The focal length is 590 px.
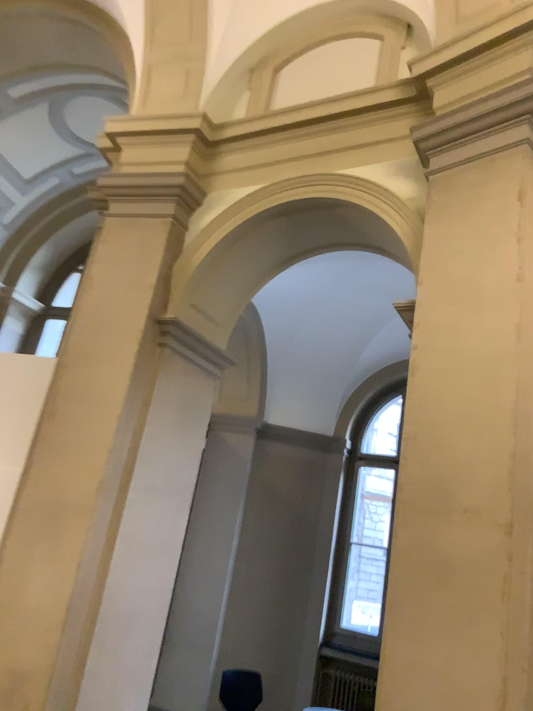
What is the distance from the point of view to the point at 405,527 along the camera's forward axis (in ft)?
8.79

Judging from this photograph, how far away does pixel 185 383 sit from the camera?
442cm

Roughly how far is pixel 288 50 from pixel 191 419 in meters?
2.90

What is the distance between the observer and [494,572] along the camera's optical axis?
2359mm

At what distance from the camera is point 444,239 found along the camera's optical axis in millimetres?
3127

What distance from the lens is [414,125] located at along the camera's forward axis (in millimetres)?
3535

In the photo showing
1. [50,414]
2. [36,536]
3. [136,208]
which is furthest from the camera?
[136,208]

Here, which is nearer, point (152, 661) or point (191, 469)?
point (152, 661)

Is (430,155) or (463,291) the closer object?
(463,291)

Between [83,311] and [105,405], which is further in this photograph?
[83,311]

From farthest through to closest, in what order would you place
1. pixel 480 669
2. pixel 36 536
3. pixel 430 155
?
pixel 36 536, pixel 430 155, pixel 480 669

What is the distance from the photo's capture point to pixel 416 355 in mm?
3010

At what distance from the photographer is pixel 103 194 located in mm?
4547

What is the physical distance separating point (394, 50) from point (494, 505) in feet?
10.3

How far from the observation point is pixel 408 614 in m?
2.54

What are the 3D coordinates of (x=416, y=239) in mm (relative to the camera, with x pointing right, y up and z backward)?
(851, 656, -3404)

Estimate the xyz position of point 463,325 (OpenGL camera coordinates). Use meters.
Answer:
(0.94, 0.14, -2.86)

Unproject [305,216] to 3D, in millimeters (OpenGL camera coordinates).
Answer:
(268, 973, -4230)

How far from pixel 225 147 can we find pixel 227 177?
27cm

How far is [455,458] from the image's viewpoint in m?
2.63

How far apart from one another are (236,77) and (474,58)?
2044 millimetres

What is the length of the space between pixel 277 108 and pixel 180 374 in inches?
81.2

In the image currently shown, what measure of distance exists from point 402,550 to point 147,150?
3430mm
